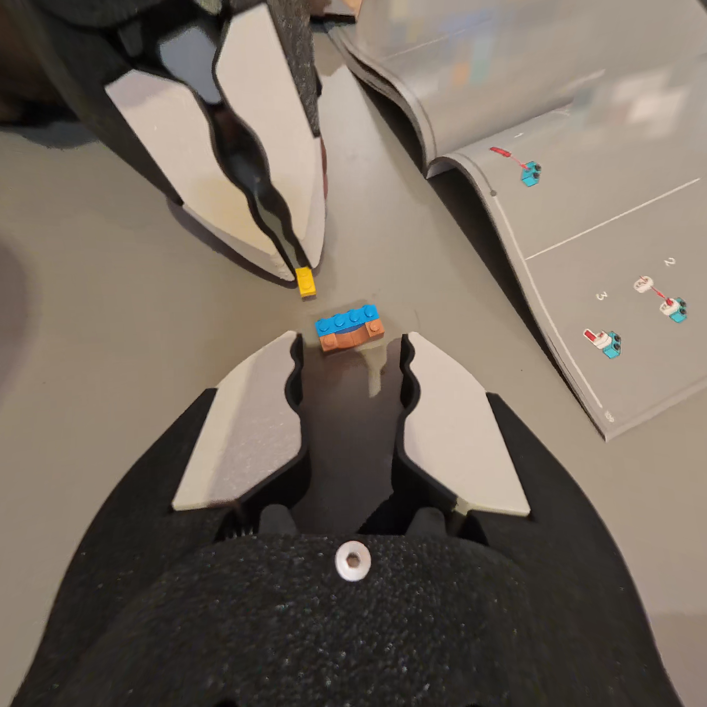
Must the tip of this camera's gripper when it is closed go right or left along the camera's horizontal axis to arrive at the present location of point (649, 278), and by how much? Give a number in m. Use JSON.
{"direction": "right", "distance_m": 0.159}

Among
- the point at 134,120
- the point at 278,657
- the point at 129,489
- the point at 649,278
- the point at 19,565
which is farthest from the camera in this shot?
the point at 649,278

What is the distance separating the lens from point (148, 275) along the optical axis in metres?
0.173

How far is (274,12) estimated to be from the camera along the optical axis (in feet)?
0.342

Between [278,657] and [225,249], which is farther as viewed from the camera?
[225,249]

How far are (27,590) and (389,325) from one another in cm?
20.5

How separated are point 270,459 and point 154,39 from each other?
0.510ft

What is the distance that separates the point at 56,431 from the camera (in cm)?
14.9

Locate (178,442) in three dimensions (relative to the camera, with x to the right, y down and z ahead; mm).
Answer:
(-44, 22, 74)

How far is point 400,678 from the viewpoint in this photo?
0.127 feet

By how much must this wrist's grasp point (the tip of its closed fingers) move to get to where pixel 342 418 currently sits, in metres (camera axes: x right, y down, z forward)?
(-0.005, 0.041, 0.005)

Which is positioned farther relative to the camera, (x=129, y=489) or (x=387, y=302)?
(x=387, y=302)

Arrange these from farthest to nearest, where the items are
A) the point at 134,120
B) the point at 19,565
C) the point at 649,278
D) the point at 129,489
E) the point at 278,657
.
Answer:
the point at 649,278, the point at 19,565, the point at 134,120, the point at 129,489, the point at 278,657

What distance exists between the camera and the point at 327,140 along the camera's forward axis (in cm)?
19.9

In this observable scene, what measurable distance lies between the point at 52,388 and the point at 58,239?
0.093m

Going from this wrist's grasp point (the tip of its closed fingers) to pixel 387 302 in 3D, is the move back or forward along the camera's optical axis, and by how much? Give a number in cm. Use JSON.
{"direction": "forward", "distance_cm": 2.2}

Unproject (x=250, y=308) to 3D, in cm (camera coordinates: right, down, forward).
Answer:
(-5.8, -2.6, 16.7)

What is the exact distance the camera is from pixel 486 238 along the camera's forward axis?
17.6 centimetres

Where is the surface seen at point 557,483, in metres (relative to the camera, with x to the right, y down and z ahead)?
(0.046, 0.030, 0.068)

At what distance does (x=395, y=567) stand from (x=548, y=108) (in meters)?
0.263

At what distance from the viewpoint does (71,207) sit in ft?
0.612

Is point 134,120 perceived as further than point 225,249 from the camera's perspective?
No

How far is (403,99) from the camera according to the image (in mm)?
176

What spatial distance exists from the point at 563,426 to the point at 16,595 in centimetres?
26.2

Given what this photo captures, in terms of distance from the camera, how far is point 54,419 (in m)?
0.151

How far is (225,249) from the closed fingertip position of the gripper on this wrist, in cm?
9.9

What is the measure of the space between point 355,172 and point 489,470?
192 millimetres
